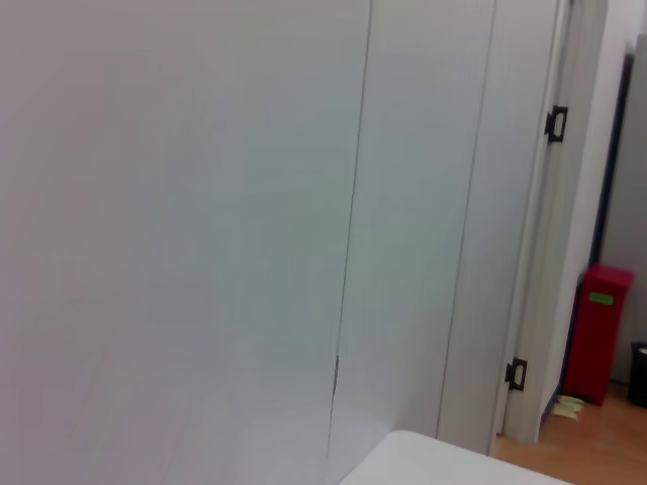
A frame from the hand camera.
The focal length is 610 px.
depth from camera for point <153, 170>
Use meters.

0.361 m.

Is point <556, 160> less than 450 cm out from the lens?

yes

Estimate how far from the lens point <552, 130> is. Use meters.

Maybe 2.398 m.

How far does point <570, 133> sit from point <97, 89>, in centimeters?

approx 235.1 cm

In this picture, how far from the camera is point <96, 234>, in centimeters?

Its depth is about 33.6 cm.

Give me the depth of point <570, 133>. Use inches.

Approximately 93.5 in.

